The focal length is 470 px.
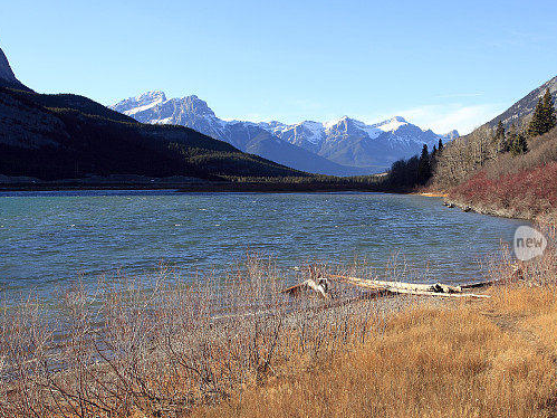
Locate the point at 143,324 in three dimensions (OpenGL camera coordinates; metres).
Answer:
(-2.49, -2.16, -8.84)

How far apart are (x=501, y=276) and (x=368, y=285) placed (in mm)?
4364

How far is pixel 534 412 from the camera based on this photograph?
5.44m

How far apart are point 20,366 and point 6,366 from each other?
2.00m

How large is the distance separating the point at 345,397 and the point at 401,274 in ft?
45.6

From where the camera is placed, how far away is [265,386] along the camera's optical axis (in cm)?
754

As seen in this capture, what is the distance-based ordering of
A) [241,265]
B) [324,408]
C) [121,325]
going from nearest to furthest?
[324,408]
[121,325]
[241,265]

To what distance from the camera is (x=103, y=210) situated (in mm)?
62832

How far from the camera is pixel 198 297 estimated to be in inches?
405

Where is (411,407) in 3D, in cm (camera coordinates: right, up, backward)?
(166, -247, -561)

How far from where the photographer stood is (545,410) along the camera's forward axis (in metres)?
5.55

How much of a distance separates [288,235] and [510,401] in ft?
101

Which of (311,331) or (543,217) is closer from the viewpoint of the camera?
(311,331)

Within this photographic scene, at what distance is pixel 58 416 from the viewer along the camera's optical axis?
7.07m

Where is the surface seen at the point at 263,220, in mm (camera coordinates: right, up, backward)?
(-1436, -1323, -49802)

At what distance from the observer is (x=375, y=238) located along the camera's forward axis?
3422 centimetres

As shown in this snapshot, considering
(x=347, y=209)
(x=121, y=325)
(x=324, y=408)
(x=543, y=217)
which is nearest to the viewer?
(x=324, y=408)

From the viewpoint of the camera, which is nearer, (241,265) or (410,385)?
(410,385)

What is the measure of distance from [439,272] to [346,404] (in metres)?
15.7

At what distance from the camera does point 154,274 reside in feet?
66.8

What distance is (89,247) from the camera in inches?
1186

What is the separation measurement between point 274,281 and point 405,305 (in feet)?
13.9

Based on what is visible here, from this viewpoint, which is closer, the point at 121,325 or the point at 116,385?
the point at 116,385
